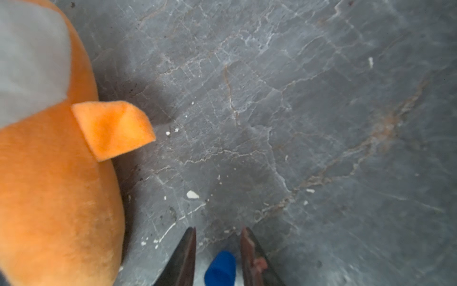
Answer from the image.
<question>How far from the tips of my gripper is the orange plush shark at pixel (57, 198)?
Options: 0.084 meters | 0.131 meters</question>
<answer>0.084 meters</answer>
